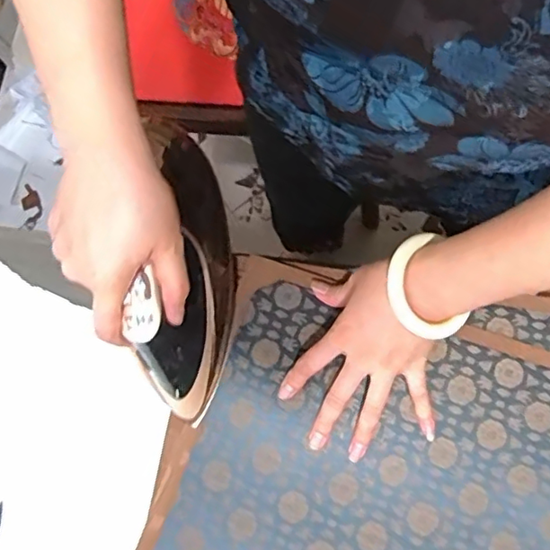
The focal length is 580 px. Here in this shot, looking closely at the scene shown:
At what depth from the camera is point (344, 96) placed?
1.049 feet

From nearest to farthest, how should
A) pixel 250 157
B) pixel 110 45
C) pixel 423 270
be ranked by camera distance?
1. pixel 110 45
2. pixel 423 270
3. pixel 250 157

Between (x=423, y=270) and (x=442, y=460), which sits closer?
(x=423, y=270)

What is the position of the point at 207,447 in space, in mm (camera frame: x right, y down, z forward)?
(-56, 146, 510)

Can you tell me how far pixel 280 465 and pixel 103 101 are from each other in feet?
1.053

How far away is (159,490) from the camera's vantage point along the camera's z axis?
0.511m

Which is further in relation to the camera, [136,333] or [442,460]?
[442,460]

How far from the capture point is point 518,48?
0.691 ft

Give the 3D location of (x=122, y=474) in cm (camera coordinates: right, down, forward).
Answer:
(-13.9, 18.3, 56.1)

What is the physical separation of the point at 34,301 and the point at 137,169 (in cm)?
28.8

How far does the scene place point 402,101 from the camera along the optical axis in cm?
29.9

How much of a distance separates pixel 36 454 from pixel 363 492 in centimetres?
30.7

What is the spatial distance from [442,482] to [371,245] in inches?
35.61

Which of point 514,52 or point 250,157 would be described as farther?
point 250,157

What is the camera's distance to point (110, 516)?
0.550 m

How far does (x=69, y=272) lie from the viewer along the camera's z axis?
397 millimetres

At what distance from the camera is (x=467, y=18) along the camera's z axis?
0.695 feet

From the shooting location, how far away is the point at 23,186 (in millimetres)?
1477

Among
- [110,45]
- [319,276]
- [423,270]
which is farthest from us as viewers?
[319,276]

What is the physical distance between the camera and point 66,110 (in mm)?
361

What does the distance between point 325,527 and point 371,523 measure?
0.038m

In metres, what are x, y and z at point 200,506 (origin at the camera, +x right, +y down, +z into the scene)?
(-0.060, 0.191, 0.500)

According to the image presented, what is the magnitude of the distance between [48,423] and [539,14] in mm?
543
